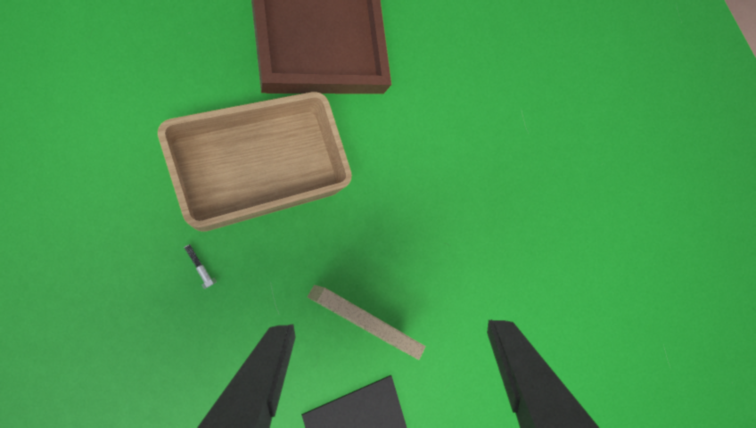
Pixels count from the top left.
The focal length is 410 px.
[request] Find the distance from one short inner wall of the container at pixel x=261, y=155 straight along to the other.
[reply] Roughly 81 millimetres.
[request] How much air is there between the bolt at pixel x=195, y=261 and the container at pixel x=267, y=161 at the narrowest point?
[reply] Roughly 8 millimetres.
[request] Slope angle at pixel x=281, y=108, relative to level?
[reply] Roughly 89°.
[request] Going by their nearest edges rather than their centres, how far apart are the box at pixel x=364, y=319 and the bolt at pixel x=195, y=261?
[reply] Roughly 50 millimetres.
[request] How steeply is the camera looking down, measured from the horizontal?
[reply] Roughly 70°.
